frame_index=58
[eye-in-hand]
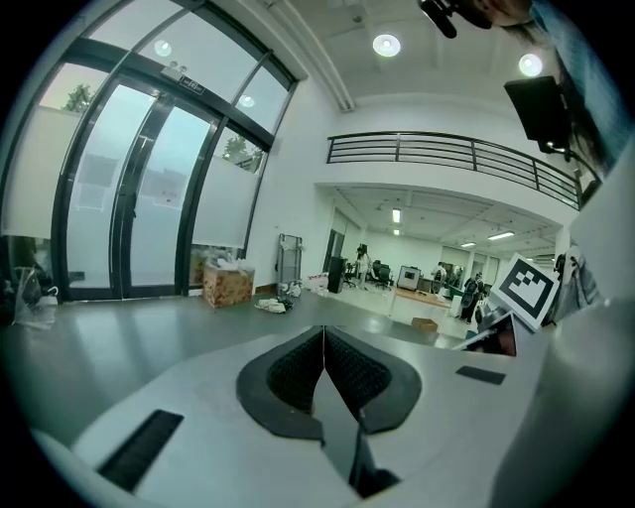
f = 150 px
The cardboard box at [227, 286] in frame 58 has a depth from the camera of 5.4 feet.
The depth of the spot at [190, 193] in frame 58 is 4.6 feet.
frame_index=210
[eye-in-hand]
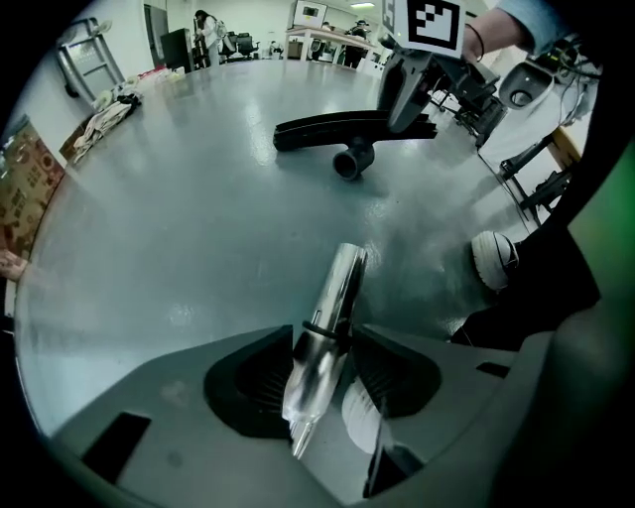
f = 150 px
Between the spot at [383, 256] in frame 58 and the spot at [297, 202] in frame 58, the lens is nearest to the spot at [297, 202] in frame 58.
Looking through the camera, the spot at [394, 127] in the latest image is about 0.5 feet away.
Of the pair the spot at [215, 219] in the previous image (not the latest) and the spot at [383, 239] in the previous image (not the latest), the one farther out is the spot at [383, 239] in the previous image (not the latest).
